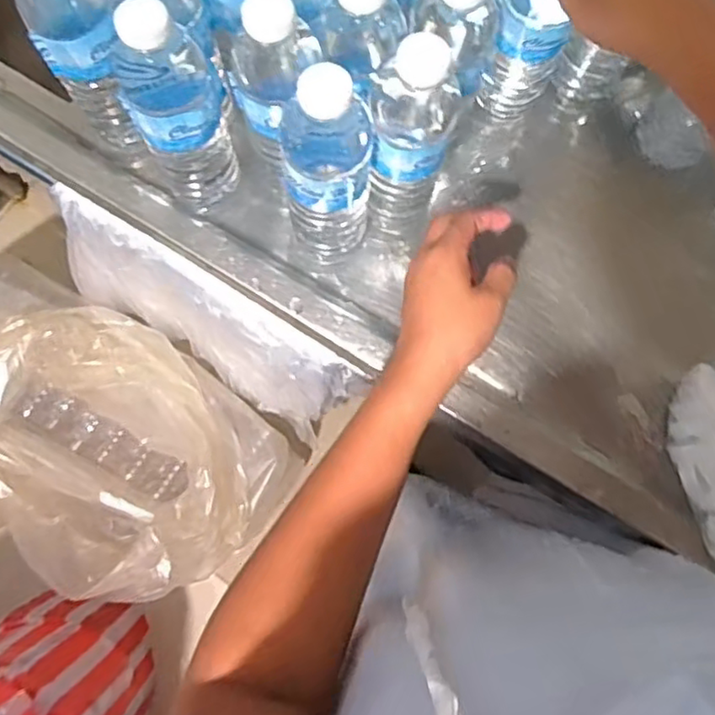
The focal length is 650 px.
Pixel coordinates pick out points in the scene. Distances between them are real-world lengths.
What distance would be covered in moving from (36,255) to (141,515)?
804mm

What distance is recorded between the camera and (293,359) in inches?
32.94

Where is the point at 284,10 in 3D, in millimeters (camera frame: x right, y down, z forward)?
(-44, -206, 360)

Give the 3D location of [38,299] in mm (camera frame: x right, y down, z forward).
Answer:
(-517, -99, 1057)

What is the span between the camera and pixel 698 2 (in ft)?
1.021

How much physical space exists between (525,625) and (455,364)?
0.490 ft

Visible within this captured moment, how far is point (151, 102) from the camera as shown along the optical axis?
40.4cm

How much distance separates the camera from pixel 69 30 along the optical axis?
412 mm

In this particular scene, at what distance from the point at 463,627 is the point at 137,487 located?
100.2 centimetres

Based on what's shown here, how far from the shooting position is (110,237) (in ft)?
2.759

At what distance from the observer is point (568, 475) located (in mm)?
512

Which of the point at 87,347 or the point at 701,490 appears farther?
the point at 87,347

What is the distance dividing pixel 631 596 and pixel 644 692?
9.9cm

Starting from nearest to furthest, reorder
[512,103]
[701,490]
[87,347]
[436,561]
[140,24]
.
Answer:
[140,24] → [436,561] → [701,490] → [512,103] → [87,347]

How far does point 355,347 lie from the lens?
0.518m

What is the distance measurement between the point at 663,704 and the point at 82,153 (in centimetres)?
54.5

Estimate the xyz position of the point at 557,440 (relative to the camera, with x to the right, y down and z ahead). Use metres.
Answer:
(0.154, 0.061, 0.515)

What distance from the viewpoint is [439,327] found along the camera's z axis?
0.417 metres

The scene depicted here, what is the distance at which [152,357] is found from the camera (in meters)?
1.050

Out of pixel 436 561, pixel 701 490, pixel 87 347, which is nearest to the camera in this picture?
pixel 436 561

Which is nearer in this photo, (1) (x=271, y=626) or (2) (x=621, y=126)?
(1) (x=271, y=626)

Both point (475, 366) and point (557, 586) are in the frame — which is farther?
point (475, 366)

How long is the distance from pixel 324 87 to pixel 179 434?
714 millimetres
